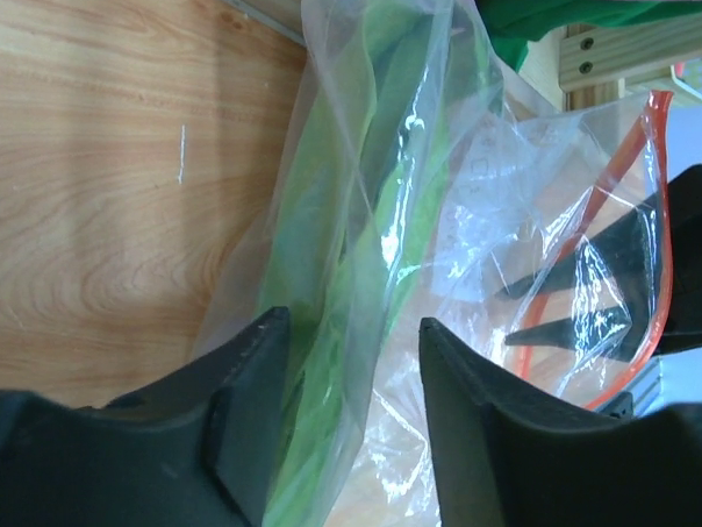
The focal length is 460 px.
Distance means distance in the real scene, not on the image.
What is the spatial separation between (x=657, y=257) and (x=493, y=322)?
8.1cm

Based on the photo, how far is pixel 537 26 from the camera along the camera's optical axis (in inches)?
9.96

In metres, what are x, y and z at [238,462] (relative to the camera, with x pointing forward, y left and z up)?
(0.087, 0.022, -0.038)

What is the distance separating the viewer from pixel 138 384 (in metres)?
0.157

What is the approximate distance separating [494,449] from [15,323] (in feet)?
0.451

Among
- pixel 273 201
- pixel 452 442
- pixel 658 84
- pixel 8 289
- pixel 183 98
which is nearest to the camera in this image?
pixel 452 442

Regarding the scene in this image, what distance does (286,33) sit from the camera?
20.3cm

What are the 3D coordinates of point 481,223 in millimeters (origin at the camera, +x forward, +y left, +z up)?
(227, -65, 20)

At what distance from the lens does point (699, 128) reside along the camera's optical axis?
667mm

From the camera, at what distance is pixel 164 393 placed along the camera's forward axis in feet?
0.257

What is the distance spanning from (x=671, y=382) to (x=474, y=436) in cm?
82.9

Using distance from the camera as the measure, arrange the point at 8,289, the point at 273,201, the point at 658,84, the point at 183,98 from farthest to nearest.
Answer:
the point at 658,84 > the point at 273,201 > the point at 183,98 > the point at 8,289

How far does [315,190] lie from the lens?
0.146 m

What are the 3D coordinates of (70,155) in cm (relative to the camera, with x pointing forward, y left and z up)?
(14.3, 8.9, 3.4)

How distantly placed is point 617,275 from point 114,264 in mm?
218

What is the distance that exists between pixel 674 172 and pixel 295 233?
758 millimetres

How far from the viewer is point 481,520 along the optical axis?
0.075 meters

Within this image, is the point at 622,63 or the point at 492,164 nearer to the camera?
the point at 492,164

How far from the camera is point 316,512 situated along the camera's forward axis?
14.3cm

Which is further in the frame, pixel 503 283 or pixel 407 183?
pixel 503 283

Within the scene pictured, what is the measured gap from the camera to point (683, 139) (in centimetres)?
67.9

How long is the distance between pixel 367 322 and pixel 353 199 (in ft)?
0.122

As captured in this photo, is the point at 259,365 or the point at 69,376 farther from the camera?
the point at 69,376
